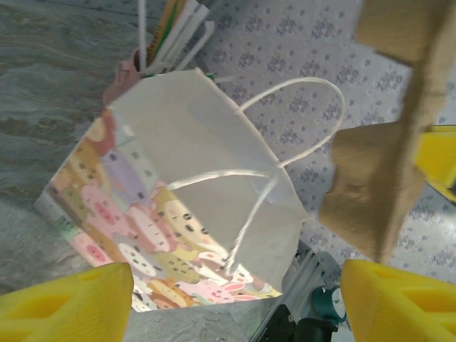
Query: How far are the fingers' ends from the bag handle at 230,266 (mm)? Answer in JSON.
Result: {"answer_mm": 139}
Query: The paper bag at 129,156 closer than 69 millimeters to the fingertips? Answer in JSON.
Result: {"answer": false}
